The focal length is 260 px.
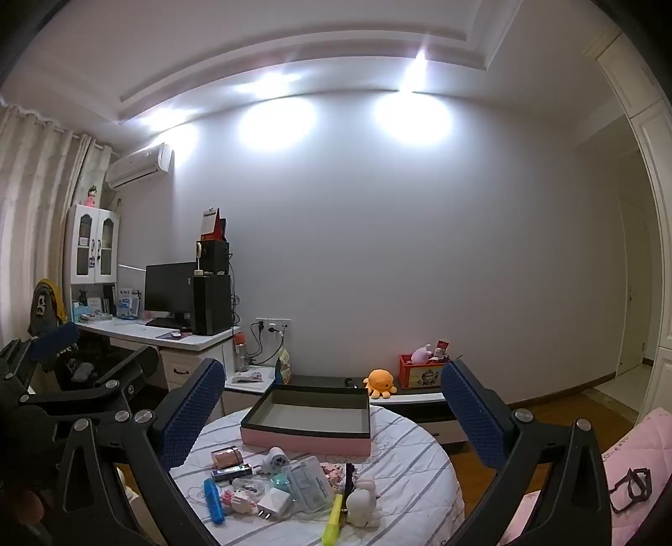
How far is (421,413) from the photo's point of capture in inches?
49.97

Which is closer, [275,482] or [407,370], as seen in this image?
[275,482]

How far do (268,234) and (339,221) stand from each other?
1.600ft

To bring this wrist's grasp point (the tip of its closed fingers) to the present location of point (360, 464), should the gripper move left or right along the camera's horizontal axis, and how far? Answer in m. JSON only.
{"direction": "right", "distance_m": 0.057}

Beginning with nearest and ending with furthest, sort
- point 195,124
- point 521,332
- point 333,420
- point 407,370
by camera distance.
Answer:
point 333,420
point 407,370
point 521,332
point 195,124

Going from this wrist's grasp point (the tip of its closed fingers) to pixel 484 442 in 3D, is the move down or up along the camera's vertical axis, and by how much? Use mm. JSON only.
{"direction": "down", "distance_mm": 24}

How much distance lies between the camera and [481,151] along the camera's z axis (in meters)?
1.545

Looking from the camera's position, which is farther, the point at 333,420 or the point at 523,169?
the point at 523,169

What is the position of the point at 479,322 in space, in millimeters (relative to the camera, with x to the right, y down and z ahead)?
(1044, 243, 1588)

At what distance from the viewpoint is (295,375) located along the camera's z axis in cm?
168.8

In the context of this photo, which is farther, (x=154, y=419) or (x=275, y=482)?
(x=275, y=482)

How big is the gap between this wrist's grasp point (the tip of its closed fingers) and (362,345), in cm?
159.0

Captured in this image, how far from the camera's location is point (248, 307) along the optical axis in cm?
174.2

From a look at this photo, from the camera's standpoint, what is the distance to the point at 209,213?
1511 millimetres

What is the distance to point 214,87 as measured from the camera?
1419mm

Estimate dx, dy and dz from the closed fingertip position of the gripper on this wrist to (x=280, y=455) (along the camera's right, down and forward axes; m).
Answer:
(-0.091, 0.263, 0.258)

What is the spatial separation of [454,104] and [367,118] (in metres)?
0.780

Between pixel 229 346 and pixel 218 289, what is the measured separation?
1.235 ft

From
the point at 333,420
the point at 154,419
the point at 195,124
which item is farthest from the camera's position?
the point at 195,124

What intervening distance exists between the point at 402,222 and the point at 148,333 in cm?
183.7

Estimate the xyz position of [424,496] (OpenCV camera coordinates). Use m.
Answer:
(0.155, 0.345, 0.303)

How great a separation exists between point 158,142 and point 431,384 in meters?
3.013

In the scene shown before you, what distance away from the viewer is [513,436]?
0.211ft

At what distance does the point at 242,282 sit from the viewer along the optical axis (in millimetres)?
1742

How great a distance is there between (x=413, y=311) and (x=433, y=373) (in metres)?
0.426

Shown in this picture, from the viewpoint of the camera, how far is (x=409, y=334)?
1638 mm

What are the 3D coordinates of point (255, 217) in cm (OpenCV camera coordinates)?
(-52.7, -49.4, 172.3)
